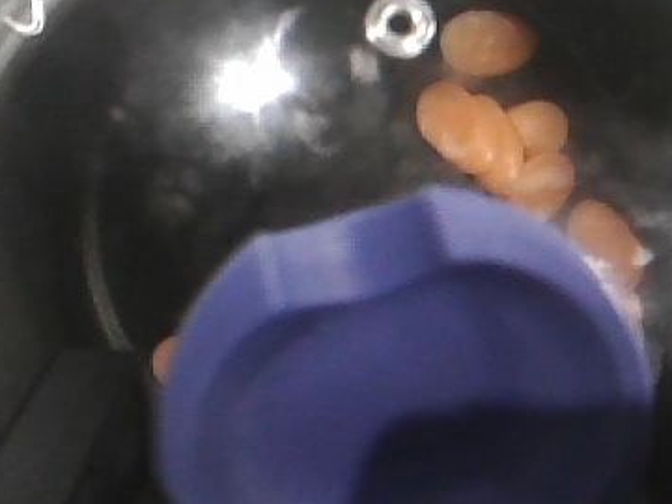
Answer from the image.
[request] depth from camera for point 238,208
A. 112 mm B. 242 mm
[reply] B. 242 mm
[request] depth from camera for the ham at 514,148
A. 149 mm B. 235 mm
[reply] B. 235 mm
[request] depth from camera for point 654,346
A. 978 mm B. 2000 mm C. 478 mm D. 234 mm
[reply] D. 234 mm
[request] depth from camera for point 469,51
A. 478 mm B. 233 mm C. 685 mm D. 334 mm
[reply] B. 233 mm
